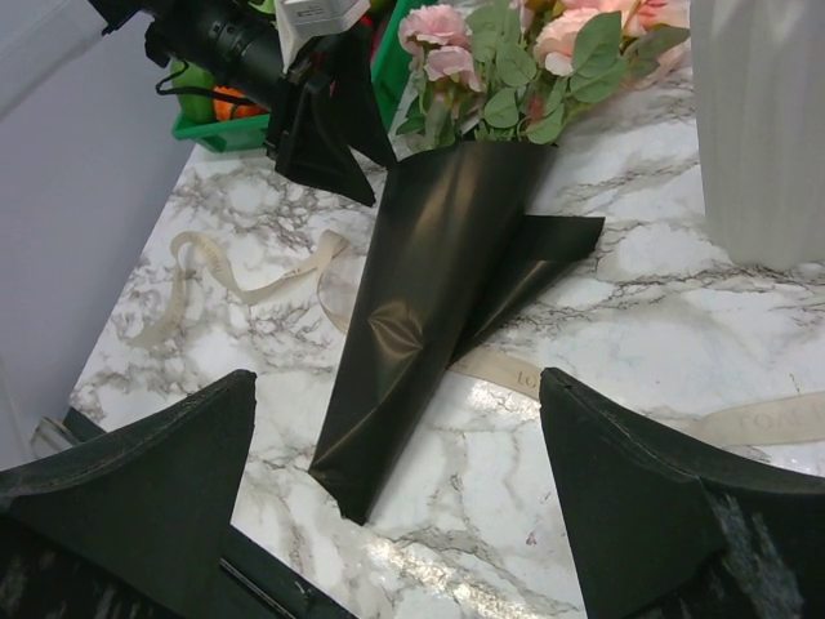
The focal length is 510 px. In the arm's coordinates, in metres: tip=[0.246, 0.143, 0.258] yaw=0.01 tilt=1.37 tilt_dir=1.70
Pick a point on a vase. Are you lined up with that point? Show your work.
Vase: at (757, 48)
Going straight down, the gripper lands at: (589, 483)
Offset right in the picture: about 0.127 m
Offset up in the picture: about 0.125 m
Picture right, in the arm's axes = (cos(yaw), sin(yaw)) = (cos(0.01), sin(0.01)) = (1.000, 0.010)
Picture up, in the arm's axes = (-sin(yaw), cos(yaw)) = (-0.010, 1.000)
Move = offset right * picture right + offset up * picture up = 0.127 * (1.000, 0.010) + 0.125 * (-0.010, 1.000) = (0.126, 0.126) m
Target = tip + move = (0.246, 0.143) + (0.126, 0.126) = (0.372, 0.269) m
Length of the move = sqrt(0.126^2 + 0.126^2) = 0.178 m
Lined up (within 0.02 m)? 0.178 >= 0.02, so no
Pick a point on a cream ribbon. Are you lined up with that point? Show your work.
Cream ribbon: at (792, 419)
Going straight down, the gripper lands at: (589, 483)
Offset right in the picture: about 0.122 m
Offset up in the picture: about 0.025 m
Picture right, in the arm's axes = (cos(yaw), sin(yaw)) = (cos(0.01), sin(0.01)) = (1.000, 0.010)
Picture up, in the arm's axes = (-sin(yaw), cos(yaw)) = (-0.010, 1.000)
Move = offset right * picture right + offset up * picture up = 0.122 * (1.000, 0.010) + 0.025 * (-0.010, 1.000) = (0.122, 0.026) m
Target = tip + move = (0.246, 0.143) + (0.122, 0.026) = (0.368, 0.169) m
Length of the move = sqrt(0.122^2 + 0.026^2) = 0.125 m
Lined up (within 0.02 m)? 0.125 >= 0.02, so no
